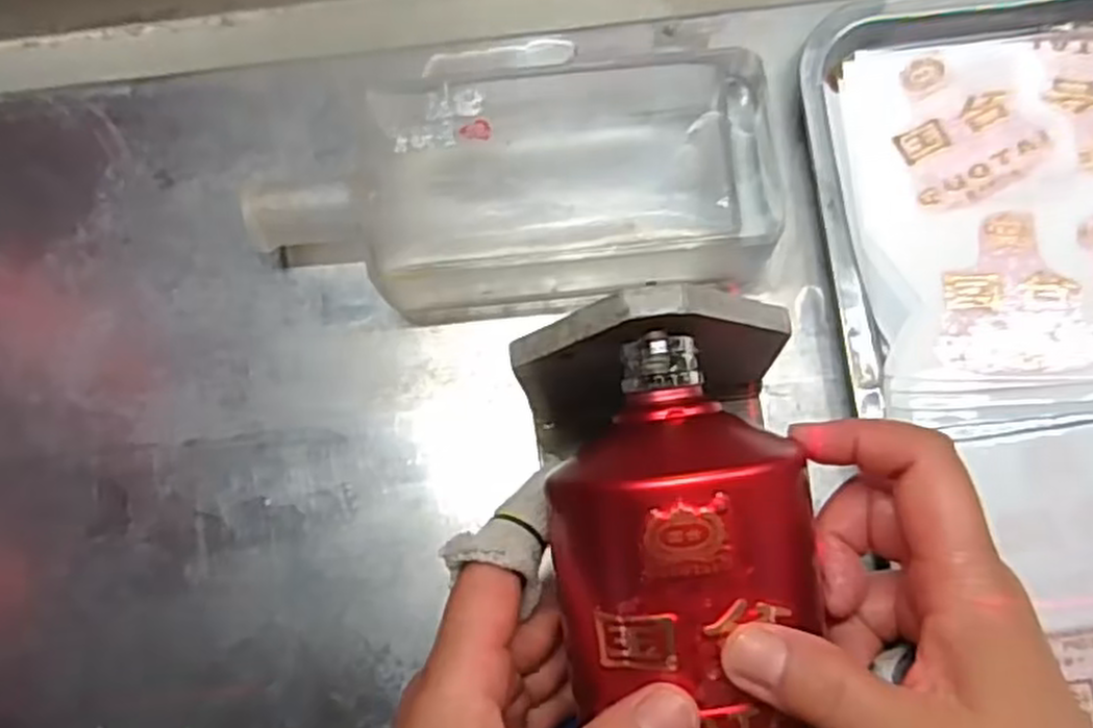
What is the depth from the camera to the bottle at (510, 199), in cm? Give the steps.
Opposite edges: (241, 212), (773, 141)
Actual span parallel to the image plane ≈ 23.8 cm
Apparent span = sqrt((773 - 241)^2 + (212 - 141)^2) = 537 px
Focal length ≈ 830 px
Distance from the camera = focal length * actual span / apparent span = 830 * 23.8 / 537 = 36.8 cm
